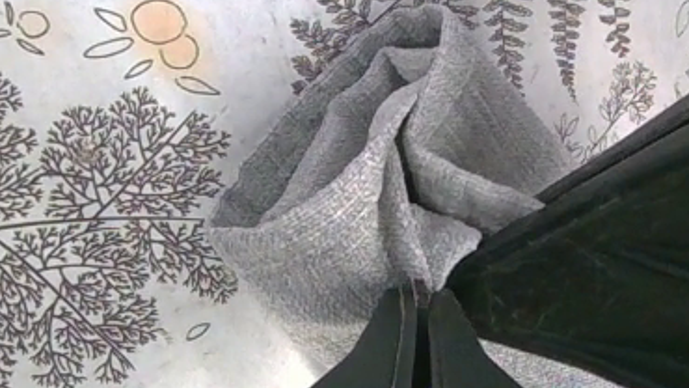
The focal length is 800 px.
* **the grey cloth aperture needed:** 7 cm.
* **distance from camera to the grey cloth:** 16 cm.
